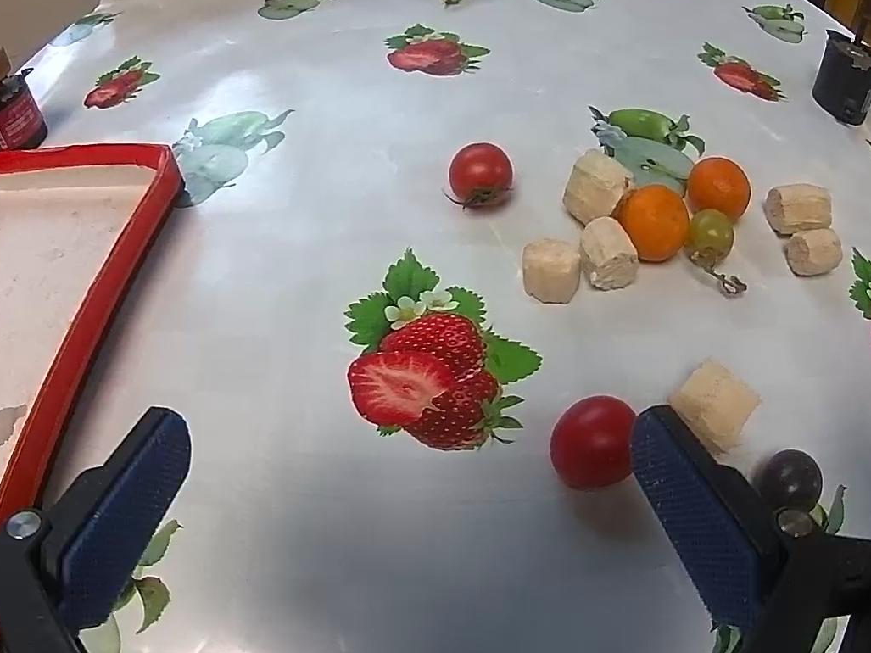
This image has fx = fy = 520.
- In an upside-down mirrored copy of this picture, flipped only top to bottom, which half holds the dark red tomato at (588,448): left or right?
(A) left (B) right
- (B)
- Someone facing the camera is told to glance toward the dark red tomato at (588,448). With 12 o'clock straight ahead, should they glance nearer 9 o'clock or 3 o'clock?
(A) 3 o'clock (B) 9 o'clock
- (B)
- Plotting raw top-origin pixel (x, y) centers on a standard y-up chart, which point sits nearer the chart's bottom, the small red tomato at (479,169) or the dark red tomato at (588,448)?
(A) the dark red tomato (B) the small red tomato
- (B)
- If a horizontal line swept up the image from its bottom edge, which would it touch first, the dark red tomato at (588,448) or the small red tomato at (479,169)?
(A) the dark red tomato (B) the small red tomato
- (A)
